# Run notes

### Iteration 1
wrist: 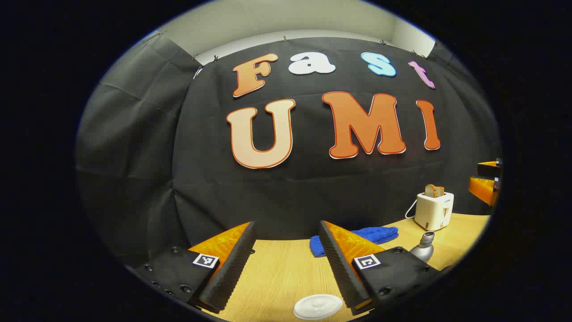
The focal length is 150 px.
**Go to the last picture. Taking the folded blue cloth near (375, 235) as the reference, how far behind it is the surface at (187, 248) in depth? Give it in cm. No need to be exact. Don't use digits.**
ten centimetres

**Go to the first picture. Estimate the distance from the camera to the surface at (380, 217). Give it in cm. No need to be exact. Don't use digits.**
fifty centimetres


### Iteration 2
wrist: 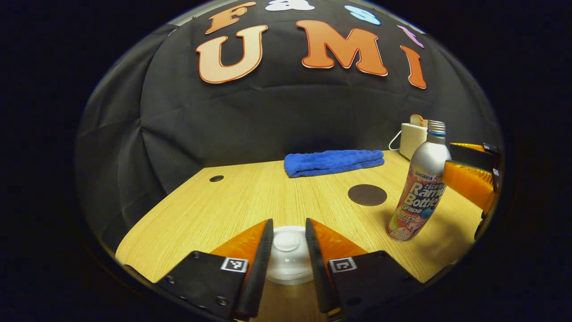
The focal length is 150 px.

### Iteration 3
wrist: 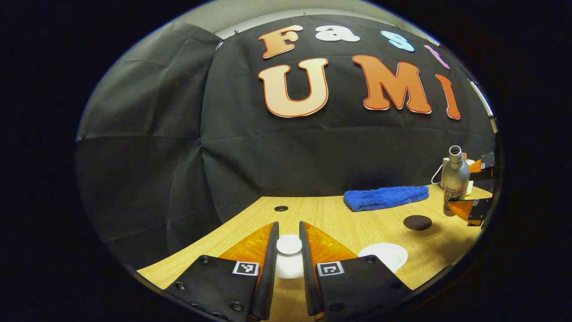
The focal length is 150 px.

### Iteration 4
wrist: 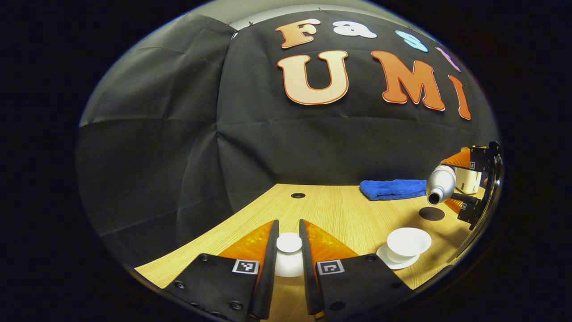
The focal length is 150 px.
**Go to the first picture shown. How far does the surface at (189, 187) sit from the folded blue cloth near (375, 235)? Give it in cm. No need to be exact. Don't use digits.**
eighty-five centimetres


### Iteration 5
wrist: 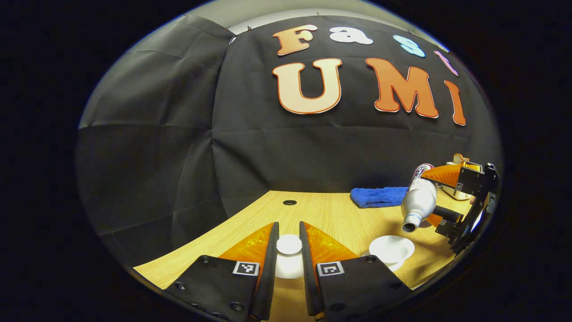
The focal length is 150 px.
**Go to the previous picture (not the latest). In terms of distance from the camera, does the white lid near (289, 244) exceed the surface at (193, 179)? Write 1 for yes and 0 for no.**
0

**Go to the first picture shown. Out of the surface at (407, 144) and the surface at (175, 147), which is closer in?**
the surface at (407, 144)


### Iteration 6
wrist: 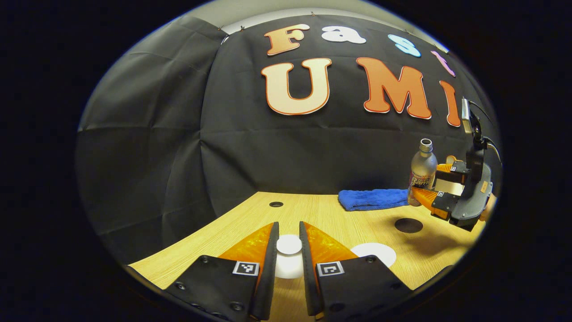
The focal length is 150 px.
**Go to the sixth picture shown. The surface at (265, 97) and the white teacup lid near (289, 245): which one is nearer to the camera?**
the white teacup lid near (289, 245)

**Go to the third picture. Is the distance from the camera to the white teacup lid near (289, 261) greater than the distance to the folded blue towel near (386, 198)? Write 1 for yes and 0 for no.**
0

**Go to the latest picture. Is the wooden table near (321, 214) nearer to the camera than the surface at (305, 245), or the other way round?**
the surface at (305, 245)

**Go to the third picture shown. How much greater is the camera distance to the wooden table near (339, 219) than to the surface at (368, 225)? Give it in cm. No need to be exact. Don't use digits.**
seven centimetres

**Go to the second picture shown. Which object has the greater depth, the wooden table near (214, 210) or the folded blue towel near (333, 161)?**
the folded blue towel

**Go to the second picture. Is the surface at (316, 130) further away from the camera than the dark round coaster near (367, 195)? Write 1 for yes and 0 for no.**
1

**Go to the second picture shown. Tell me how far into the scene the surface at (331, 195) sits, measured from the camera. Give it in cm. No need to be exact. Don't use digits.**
thirty-two centimetres

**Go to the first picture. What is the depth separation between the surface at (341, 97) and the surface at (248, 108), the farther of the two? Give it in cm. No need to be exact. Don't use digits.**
ten centimetres

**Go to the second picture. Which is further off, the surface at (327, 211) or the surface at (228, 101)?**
the surface at (228, 101)

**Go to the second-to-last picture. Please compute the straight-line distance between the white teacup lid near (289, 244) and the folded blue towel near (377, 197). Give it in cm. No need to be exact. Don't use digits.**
forty-nine centimetres

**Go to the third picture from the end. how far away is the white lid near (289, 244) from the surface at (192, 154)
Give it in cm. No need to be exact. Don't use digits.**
fifty-six centimetres

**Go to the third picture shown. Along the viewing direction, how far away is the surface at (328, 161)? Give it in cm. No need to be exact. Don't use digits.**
fifty-eight centimetres

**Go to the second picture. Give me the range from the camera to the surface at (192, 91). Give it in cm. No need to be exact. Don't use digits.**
forty-three centimetres

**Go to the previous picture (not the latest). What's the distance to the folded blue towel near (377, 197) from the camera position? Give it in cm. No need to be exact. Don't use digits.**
forty-five centimetres

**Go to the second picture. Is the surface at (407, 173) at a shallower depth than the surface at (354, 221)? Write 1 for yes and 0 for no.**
0

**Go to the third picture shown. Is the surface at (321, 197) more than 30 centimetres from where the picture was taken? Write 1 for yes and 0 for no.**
1

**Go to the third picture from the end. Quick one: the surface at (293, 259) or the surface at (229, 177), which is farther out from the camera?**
the surface at (229, 177)

